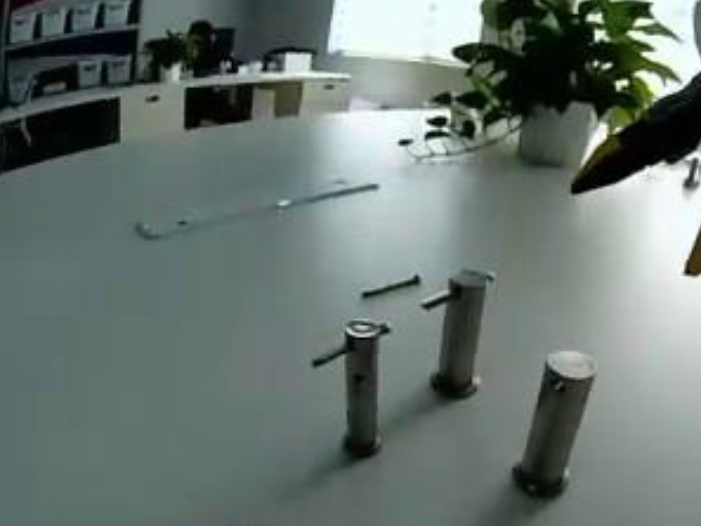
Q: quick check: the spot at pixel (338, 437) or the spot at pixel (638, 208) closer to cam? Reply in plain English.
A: The spot at pixel (338, 437).
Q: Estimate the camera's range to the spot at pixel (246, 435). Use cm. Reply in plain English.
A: Looks like 23.0 cm.
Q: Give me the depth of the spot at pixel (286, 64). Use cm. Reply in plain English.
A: Roughly 366.1 cm.
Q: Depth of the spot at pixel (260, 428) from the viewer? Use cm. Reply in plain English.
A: 23.6 cm from the camera.
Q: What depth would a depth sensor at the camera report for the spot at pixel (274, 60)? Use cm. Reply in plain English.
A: Looks like 368.6 cm.
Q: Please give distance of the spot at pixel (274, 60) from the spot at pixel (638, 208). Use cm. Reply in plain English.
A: It's about 355.1 cm.
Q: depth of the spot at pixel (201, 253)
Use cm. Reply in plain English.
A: 42.7 cm.
